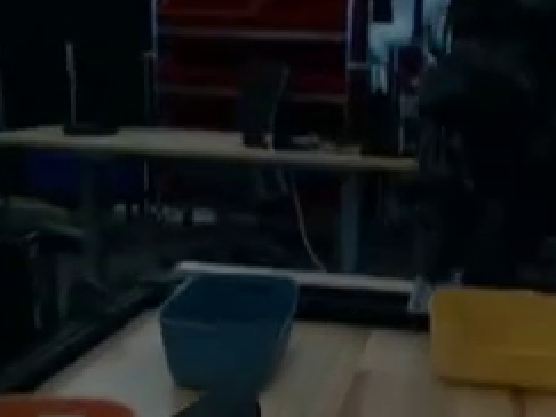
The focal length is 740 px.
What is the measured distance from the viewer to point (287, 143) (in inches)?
115.77

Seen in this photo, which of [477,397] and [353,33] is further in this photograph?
[353,33]

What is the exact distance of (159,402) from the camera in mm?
579

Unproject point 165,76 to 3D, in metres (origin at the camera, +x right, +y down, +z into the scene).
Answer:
(-0.488, -0.579, 3.497)

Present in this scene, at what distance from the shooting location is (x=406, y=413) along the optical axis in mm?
558

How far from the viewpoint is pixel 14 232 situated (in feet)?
7.98

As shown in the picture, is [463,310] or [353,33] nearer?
[463,310]

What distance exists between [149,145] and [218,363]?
2345mm

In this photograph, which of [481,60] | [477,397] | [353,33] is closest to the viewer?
[481,60]

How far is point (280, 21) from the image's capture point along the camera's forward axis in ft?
10.97

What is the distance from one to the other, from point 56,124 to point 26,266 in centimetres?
142.1

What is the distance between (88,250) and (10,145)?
2.218ft

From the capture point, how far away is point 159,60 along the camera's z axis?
11.472ft

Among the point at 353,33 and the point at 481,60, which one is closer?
the point at 481,60

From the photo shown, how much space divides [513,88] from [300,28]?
9.668ft

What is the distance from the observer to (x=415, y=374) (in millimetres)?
634

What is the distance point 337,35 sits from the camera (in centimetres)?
326.0

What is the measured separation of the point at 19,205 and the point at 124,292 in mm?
3023

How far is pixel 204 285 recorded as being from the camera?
0.72m

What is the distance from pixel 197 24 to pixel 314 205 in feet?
3.10

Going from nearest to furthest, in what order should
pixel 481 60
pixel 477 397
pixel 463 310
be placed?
pixel 481 60, pixel 477 397, pixel 463 310

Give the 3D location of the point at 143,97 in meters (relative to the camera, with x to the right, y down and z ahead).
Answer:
(-0.595, -0.491, 3.528)

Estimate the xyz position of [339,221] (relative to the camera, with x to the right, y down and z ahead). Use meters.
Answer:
(0.278, 0.059, 3.265)
